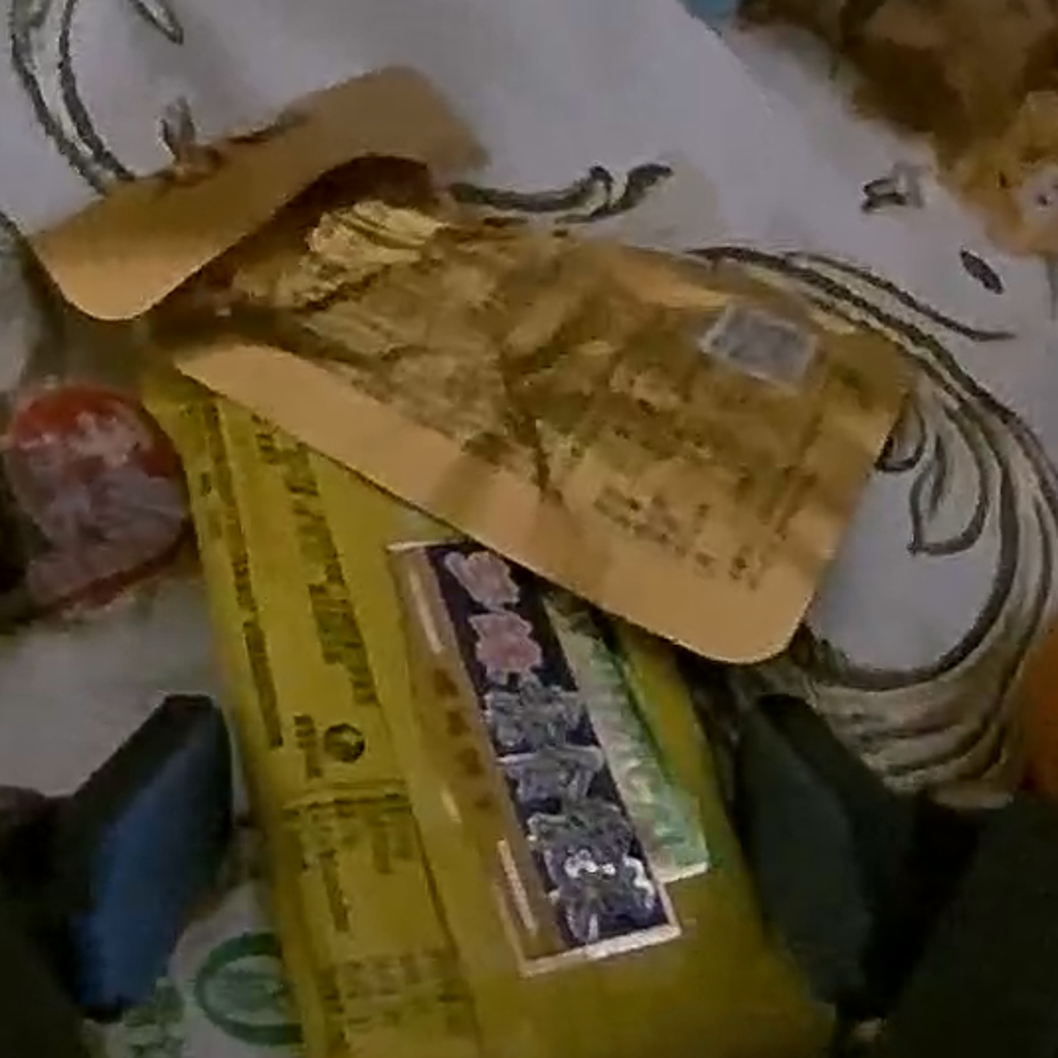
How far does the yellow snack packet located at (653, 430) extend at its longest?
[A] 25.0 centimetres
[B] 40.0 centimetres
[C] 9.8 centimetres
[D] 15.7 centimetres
C
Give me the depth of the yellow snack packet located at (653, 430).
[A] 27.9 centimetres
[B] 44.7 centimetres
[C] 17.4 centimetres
C
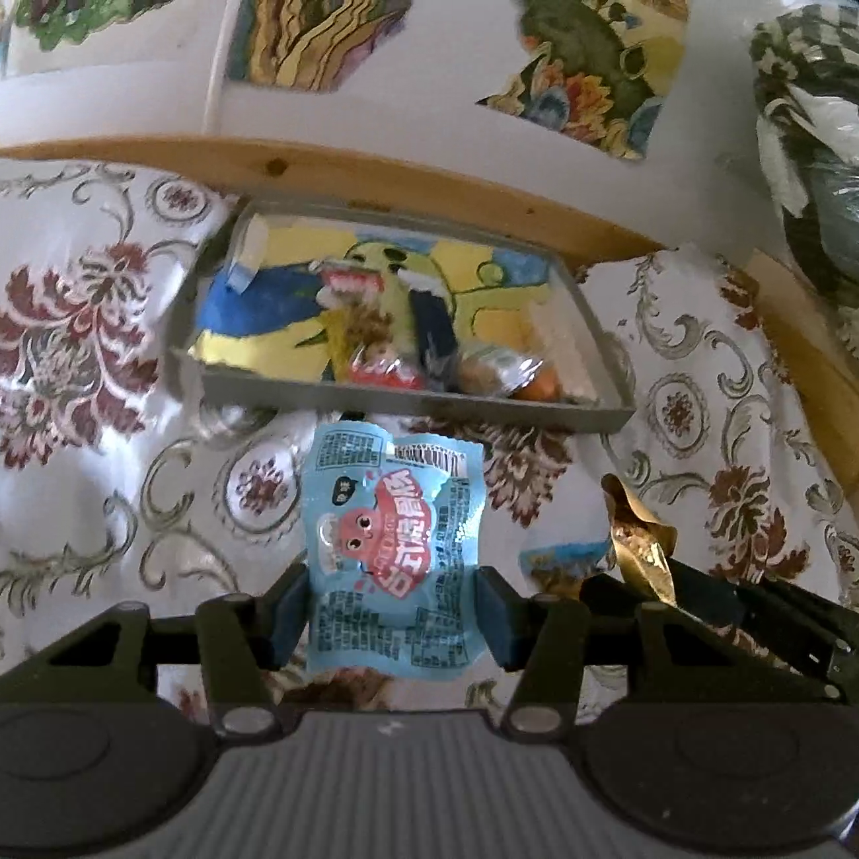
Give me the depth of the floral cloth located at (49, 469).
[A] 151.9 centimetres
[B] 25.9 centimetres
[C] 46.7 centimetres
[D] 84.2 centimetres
B
